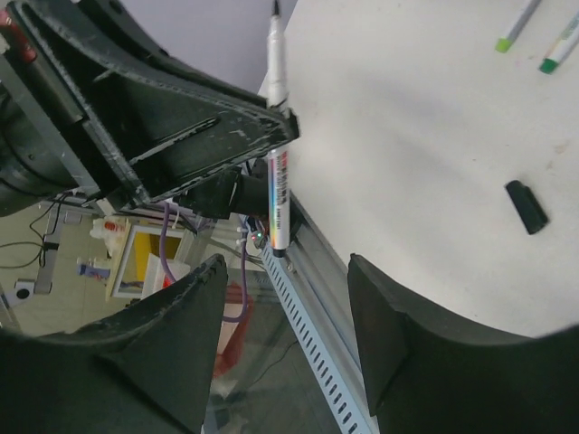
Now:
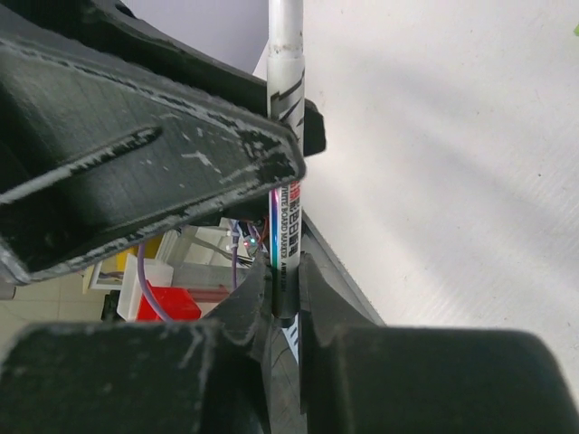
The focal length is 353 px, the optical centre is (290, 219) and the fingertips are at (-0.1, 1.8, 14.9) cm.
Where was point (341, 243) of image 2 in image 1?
[330, 228]
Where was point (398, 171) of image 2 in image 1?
[375, 163]
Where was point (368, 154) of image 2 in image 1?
[353, 150]
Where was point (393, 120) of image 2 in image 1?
[372, 122]
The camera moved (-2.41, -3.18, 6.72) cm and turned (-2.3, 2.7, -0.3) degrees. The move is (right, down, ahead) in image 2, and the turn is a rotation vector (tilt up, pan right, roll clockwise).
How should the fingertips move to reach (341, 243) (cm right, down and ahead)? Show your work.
In image 1: (330, 228)
Lens distortion: small
Without the rotation = (330, 228) rotated by (2.3, -2.7, 0.3) degrees = (313, 214)
Shift in y = 214 - 243 = -29 px
Pixels from centre = 214 - 219 = -5 px
Depth = (focal length * move down - pixels from centre * move ahead) / shift = (353 * (-3.18) - (-5) * 6.72) / (-29) = (-1122.54 - (-33.6)) / (-29) = -1088.94 / (-29) = 37.5 cm
Right of the camera = (x - centre x) * depth / focal length = (341 - 290) * 37.5 / 353 = 5.4 cm
Down from the camera = (y - centre y) * depth / focal length = (243 - 219) * 37.5 / 353 = 2.5 cm
From the fingertips = (right, down, depth) - fingertips = (5.4, 2.5, 37.5) - (-0.1, 1.8, 14.9) = (5.5, 0.7, 22.6) cm
Between the fingers? no
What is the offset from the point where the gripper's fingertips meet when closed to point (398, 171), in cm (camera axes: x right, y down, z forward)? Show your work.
In image 1: (375, 163)
Lens distortion: small
Without the rotation = (375, 163) rotated by (2.3, -2.7, 0.3) degrees = (358, 149)
Shift in x = 358 - 398 = -40 px
Pixels from centre = 358 - 290 = 68 px
Depth = (focal length * move right - pixels from centre * move ahead) / shift = (353 * (-2.41) - 68 * 6.72) / (-40) = (-850.73 - 456.96) / (-40) = -1307.69 / (-40) = 32.7 cm
Right of the camera = (x - centre x) * depth / focal length = (398 - 290) * 32.7 / 353 = 10.0 cm
Down from the camera = (y - centre y) * depth / focal length = (171 - 219) * 32.7 / 353 = -4.4 cm
From the fingertips = (right, down, depth) - fingertips = (10.0, -4.4, 32.7) - (-0.1, 1.8, 14.9) = (10.1, -6.2, 17.8) cm
Between the fingers? no
